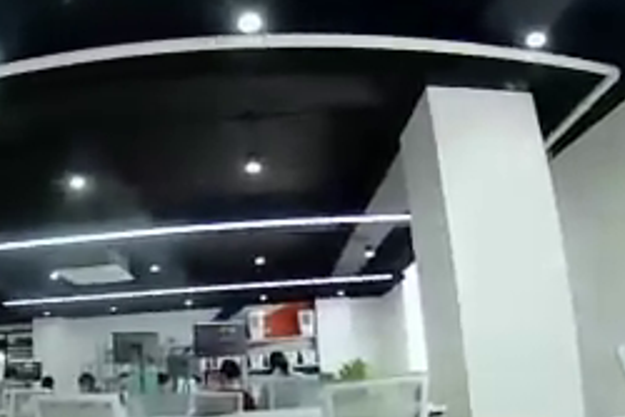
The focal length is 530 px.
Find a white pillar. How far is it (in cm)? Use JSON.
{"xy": [488, 235], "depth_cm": 298.8}
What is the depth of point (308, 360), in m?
5.095
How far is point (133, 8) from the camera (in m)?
2.311
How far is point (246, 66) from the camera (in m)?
2.939
